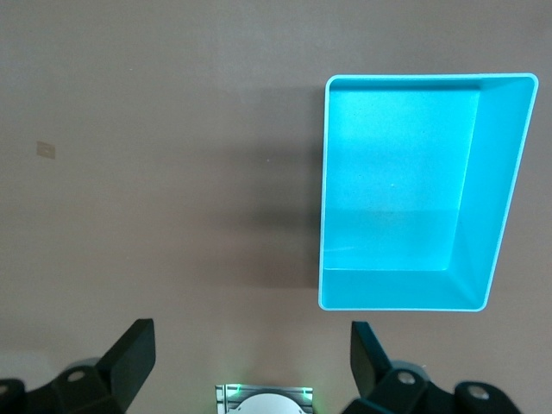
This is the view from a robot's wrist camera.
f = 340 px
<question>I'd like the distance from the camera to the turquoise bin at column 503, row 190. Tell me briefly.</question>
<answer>Looks like 42.7 cm.</answer>
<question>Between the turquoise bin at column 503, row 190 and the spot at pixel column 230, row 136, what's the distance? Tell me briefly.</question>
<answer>Straight line: 38.1 cm.</answer>
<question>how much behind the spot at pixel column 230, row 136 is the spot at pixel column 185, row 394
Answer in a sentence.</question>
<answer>It's 18.1 cm farther away.</answer>
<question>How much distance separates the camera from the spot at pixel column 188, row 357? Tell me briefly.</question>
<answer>About 65.3 cm from the camera.</answer>
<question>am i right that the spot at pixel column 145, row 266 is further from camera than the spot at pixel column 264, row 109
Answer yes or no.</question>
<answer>yes</answer>
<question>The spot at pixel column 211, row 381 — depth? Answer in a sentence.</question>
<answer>The depth is 67.2 cm.</answer>
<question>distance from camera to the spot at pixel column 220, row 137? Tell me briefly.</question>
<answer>50.7 cm.</answer>
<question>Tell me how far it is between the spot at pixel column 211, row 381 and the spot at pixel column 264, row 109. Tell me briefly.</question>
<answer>approx 54.2 cm</answer>
